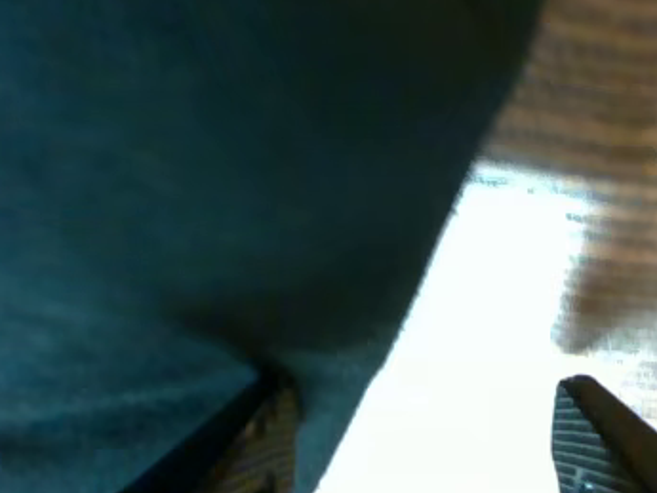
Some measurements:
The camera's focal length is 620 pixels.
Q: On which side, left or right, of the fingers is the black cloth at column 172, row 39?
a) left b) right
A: a) left
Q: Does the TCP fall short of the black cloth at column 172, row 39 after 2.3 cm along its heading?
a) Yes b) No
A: b) No
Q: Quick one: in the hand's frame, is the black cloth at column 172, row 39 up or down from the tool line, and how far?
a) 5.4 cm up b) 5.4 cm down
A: a) 5.4 cm up
